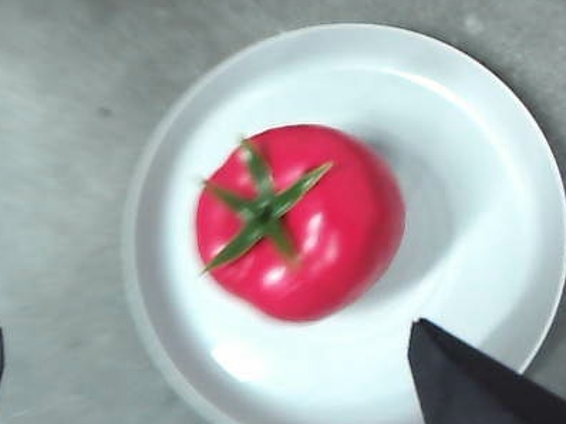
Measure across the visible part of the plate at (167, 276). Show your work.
Actual span ≈ 18.8 cm
Opposite edges: (164, 375), (521, 104)
Apparent span = √((521 − 164)² + (375 − 104)²) = 448 px
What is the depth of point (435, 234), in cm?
27.0
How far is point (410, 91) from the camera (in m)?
0.286
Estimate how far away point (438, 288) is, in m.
0.265
